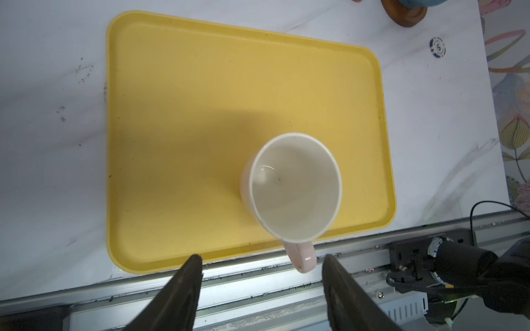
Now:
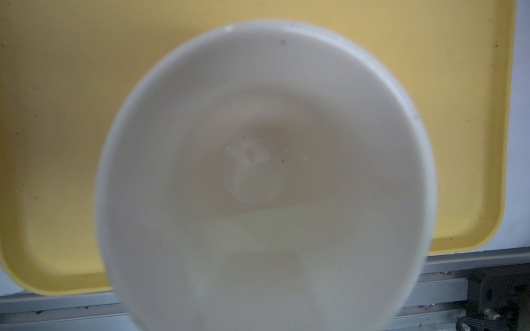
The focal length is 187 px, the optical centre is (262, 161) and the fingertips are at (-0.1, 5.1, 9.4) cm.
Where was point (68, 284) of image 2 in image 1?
[149, 266]
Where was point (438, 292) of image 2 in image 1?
[374, 259]
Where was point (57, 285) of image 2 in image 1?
[142, 267]
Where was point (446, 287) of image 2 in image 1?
[378, 255]
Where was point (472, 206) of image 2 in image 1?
[383, 203]
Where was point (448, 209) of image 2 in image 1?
[371, 206]
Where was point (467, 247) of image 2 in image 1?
[382, 225]
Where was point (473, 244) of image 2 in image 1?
[385, 223]
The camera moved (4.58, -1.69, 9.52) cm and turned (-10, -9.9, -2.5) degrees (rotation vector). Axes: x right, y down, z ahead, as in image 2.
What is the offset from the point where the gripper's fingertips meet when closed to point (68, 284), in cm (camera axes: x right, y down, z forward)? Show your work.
In image 1: (149, 266)
Lens distortion: small
Without the rotation = (149, 266) rotated by (10, 9.9, 2.5) degrees = (192, 217)
Disparity in x = 192 - 68 = 124 px
Pixels from centre = 192 - 262 = -70 px
Depth = (focal length * move right - pixels from centre * move ahead) / disparity = (187 * 4.58 - (-70) * 9.52) / 124 = (856.46 - (-666.4)) / 124 = 1522.86 / 124 = 12.3 cm
Right of the camera ≈ -12.8 cm
Down from the camera ≈ 7.7 cm
From the fingertips = (right, down, depth) - fingertips = (-12.8, 7.7, 12.3) - (-0.1, 5.1, 9.4) = (-12.7, 2.6, 2.9) cm
Would closing now pinch that exact spot? no
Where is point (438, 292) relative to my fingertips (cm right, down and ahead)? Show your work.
In image 1: (374, 259)
Lens distortion: small
Without the rotation = (374, 259) rotated by (10, 9.9, 2.5) degrees = (408, 235)
Disparity in y = 235 - 292 = -57 px
Pixels from centre = 235 - 161 = 74 px
Depth = (focal length * move down - pixels from centre * move ahead) / disparity = (187 * (-1.69) - 74 * 9.52) / (-57) = (-316.03 - 704.48) / (-57) = -1020.51 / (-57) = 17.9 cm
Right of the camera ≈ 17.0 cm
Down from the camera ≈ 11.9 cm
From the fingertips = (right, down, depth) - fingertips = (17.0, 11.9, 17.9) - (-0.1, 5.1, 9.4) = (17.1, 6.8, 8.5) cm
Would closing now pinch that exact spot? no
